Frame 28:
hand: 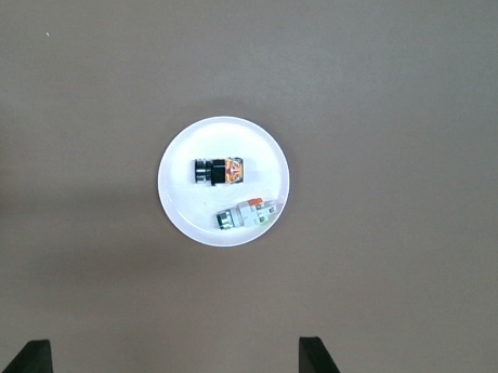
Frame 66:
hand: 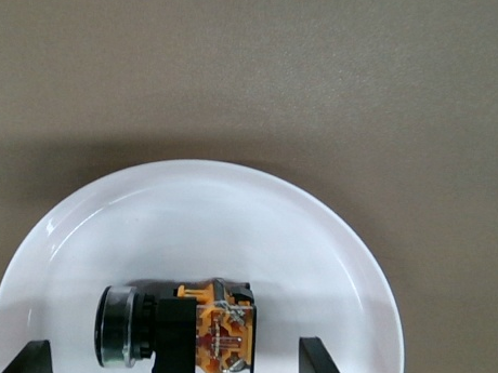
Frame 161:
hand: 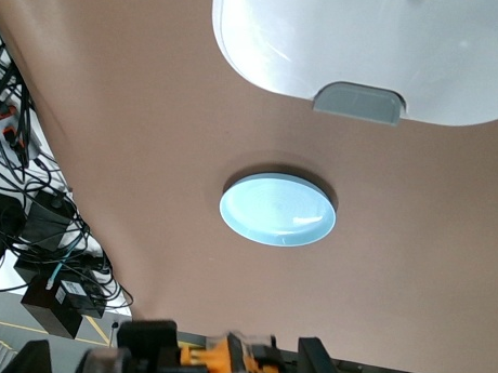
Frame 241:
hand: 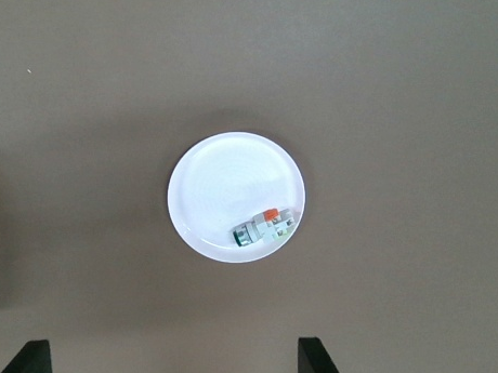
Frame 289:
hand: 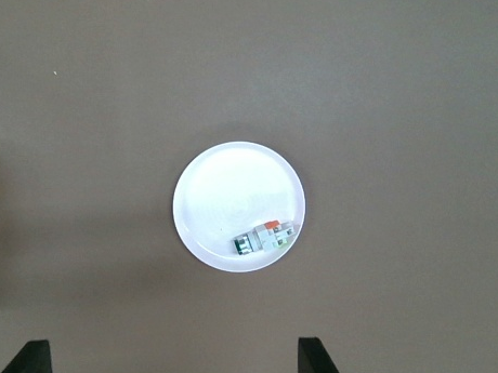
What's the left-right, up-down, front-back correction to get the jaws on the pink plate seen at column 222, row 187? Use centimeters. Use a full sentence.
The pink plate seen at column 222, row 187 is 4.3cm to the right, 1.9cm up and 43.7cm forward.
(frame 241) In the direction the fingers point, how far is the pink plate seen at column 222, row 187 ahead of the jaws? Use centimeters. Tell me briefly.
Looks like 41.6cm.
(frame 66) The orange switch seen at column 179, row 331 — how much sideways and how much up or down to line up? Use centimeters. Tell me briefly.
0.1cm to the right and 0.2cm up in the gripper frame.
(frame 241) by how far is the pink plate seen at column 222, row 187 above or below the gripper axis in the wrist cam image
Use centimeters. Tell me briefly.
Just 2.1cm up.
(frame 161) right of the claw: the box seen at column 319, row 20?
yes
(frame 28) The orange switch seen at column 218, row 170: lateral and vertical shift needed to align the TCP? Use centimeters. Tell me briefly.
3.6cm to the right and 4.4cm up, then it's aligned.
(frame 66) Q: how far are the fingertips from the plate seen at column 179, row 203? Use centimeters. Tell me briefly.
Looks like 6.0cm.
